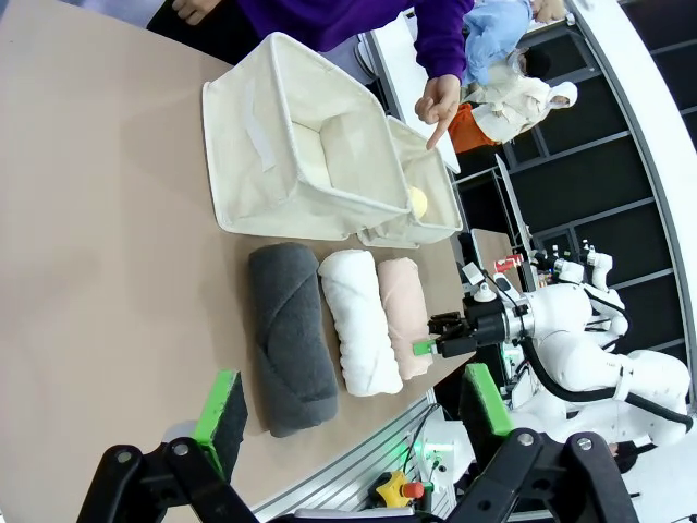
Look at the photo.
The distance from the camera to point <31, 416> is 0.219 metres.
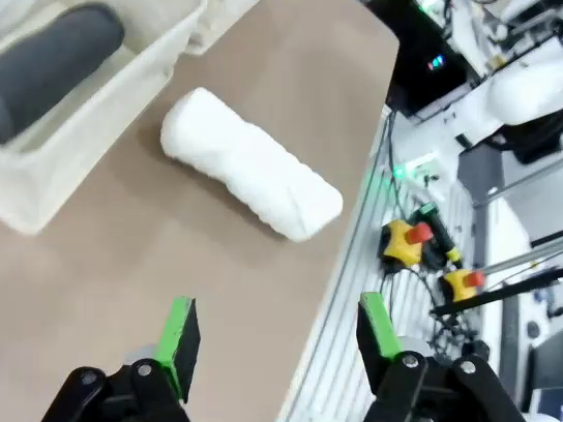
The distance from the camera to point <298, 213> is 0.406 metres.
